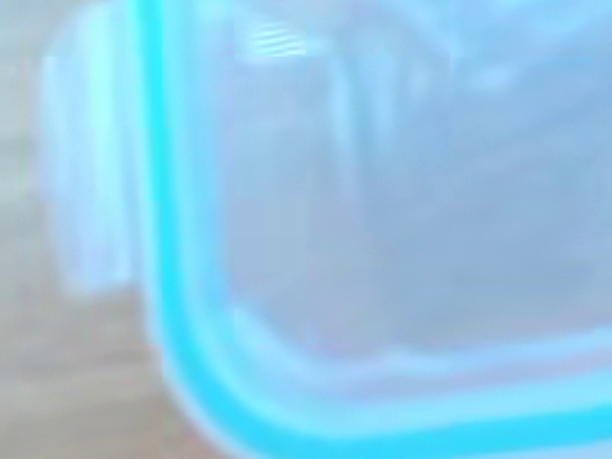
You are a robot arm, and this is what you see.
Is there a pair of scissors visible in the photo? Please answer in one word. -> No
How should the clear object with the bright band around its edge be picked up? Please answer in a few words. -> Grip it gently by its rim.
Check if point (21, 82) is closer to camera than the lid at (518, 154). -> no
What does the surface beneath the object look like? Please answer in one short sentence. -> The surface is a brownish-grey colour with a faint, wood-like grain.
